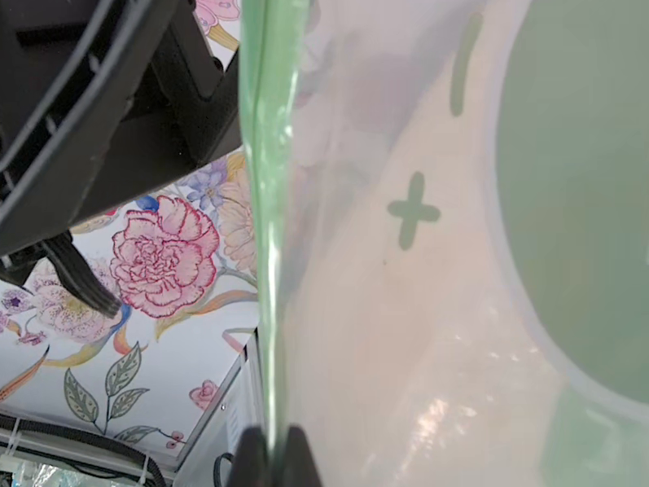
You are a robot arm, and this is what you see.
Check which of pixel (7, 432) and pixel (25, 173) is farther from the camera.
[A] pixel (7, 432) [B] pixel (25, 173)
A
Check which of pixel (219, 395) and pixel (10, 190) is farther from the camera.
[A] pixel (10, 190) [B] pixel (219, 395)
B
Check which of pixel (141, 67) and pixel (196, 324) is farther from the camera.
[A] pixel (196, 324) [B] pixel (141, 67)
A
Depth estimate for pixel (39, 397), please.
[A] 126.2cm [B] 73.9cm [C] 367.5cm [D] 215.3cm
B
